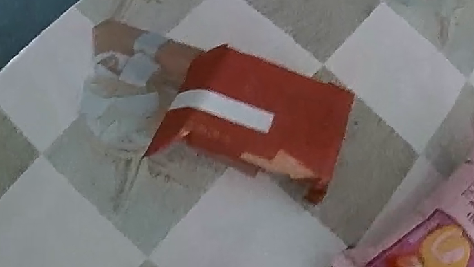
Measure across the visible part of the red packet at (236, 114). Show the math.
Actual size ≈ 7.0 cm
Opposite edges: (176, 97), (340, 146)
Size in pixels = √((340 − 176)² + (146 − 97)²) = 171 px
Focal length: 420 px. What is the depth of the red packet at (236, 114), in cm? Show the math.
Depth = focal length × actual size / size in pixels = 420 × 7.0 / 171 = 17.2 cm
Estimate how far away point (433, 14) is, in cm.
22.3
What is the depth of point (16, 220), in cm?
16.7
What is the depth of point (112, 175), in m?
0.178
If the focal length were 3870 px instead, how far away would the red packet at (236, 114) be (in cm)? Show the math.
Depth = focal length × actual size / size in pixels = 3870 × 7.0 / 171 = 158.4 cm
